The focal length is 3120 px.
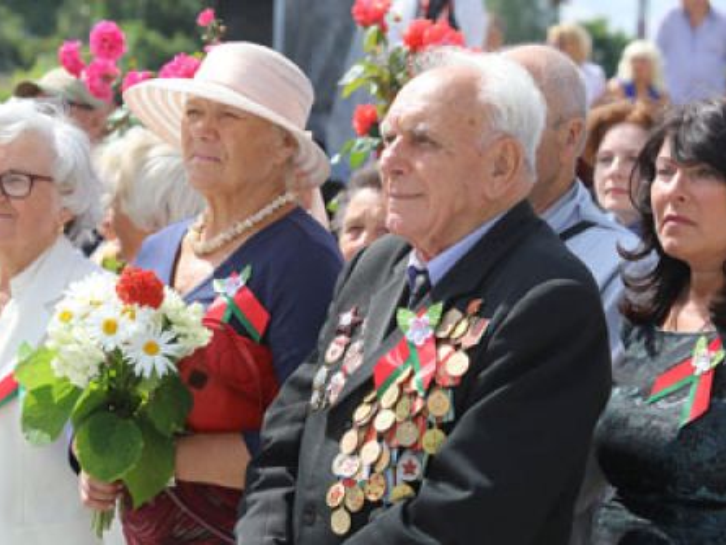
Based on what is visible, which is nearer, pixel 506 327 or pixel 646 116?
pixel 506 327

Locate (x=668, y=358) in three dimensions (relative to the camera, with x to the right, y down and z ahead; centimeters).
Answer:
(81, 23, 833)

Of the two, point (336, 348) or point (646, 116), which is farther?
point (646, 116)

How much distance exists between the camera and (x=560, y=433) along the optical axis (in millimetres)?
7308

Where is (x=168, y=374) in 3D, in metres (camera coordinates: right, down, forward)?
(-0.55, 0.29, 8.84)

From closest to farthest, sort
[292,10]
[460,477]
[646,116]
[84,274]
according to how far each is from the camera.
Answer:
[460,477], [84,274], [646,116], [292,10]

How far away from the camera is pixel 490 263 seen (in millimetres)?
7787

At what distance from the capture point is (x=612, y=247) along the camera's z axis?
9825mm

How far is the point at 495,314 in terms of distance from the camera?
24.8 ft

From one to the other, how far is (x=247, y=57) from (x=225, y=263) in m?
0.84

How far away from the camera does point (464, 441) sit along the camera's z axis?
7.30m

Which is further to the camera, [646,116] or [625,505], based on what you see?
[646,116]

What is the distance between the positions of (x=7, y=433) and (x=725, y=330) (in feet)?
9.31

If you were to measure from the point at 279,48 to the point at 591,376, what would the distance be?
10787mm

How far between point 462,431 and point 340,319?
48.1 inches

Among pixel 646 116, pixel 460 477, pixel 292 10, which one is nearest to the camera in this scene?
pixel 460 477

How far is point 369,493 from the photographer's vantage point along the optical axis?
7.69 meters

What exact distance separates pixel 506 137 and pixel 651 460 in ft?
3.05

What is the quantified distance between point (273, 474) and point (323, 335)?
0.43 meters

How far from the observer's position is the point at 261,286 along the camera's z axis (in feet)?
30.6

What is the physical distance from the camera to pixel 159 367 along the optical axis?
861 cm

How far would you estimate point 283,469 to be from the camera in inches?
328

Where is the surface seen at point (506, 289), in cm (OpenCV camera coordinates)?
(35, 4, 760)
